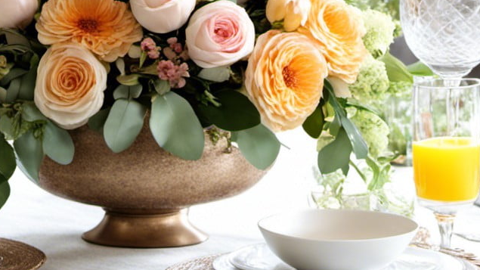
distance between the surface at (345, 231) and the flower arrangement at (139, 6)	0.3m.
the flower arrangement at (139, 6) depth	2.1m.
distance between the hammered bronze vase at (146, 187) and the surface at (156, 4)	0.2m.
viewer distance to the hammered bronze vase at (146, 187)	2.2m.
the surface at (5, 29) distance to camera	2.2m.
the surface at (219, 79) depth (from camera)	2.1m.
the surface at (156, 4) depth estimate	2.1m.
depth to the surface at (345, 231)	2.1m.
